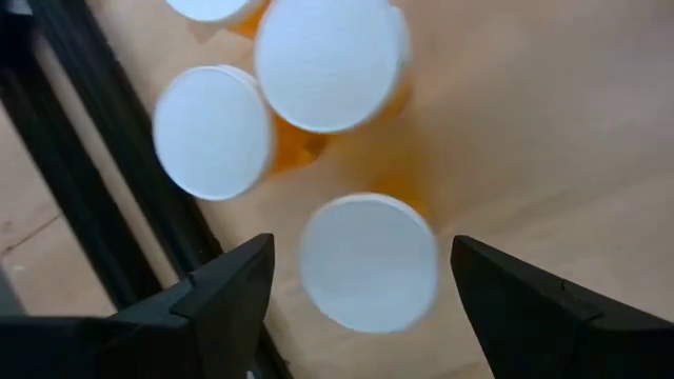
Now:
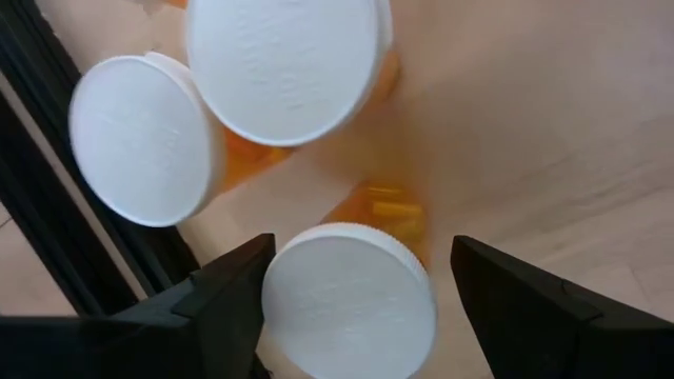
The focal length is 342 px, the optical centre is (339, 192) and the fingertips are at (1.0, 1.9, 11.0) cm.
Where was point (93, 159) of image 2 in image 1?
[170, 145]
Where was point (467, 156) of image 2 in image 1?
[467, 159]
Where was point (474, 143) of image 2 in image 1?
[473, 149]
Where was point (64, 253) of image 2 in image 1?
[107, 244]
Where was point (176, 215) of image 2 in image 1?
[232, 191]
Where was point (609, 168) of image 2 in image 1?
[590, 167]
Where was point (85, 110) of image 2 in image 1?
[170, 106]
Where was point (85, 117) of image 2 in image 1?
[169, 112]
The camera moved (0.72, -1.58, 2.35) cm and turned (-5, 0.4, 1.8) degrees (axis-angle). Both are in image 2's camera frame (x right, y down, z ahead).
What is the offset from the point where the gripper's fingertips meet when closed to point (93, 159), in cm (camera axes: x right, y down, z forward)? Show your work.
Same point in image 1: (170, 145)
Lens distortion: small
With the camera's turn undone = (170, 145) rotated by (5, -0.4, -1.8) degrees = (162, 119)
Disparity in x = 162 - 93 = 69 px
Pixels from centre = 162 - 339 = -177 px
Depth = (focal length · move right - pixels from centre · move ahead) / disparity = (342 · 0.72 - (-177) · 2.35) / 69 = (246.24 - (-415.95)) / 69 = 662.19 / 69 = 9.6 cm
Right of the camera = (x - centre x) · depth / focal length = (93 - 339) · 9.6 / 342 = -6.9 cm
Down from the camera = (y - centre y) · depth / focal length = (159 - 192) · 9.6 / 342 = -0.9 cm
Offset = (right, down, depth) - fingertips = (-6.9, -0.9, 9.6) - (1.0, 1.9, 11.0) = (-7.9, -2.8, -1.4) cm
Would closing now pinch that exact spot? no
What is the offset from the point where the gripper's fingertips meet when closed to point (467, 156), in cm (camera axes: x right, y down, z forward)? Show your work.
Same point in image 1: (467, 159)
Lens distortion: small
With the camera's turn undone = (467, 159) rotated by (5, -0.4, -1.8) degrees = (464, 125)
Disparity in y = 125 - 156 = -31 px
Pixels from centre = 125 - 192 = -67 px
Depth = (focal length · move down - pixels from centre · move ahead) / disparity = (342 · (-1.58) - (-67) · 2.35) / (-31) = (-540.36 - (-157.45)) / (-31) = -382.91 / (-31) = 12.4 cm
Right of the camera = (x - centre x) · depth / focal length = (467 - 339) · 12.4 / 342 = 4.6 cm
Down from the camera = (y - centre y) · depth / focal length = (156 - 192) · 12.4 / 342 = -1.3 cm
Offset = (right, down, depth) - fingertips = (4.6, -1.3, 12.4) - (1.0, 1.9, 11.0) = (3.6, -3.2, 1.4) cm
Would closing now pinch that exact spot? no
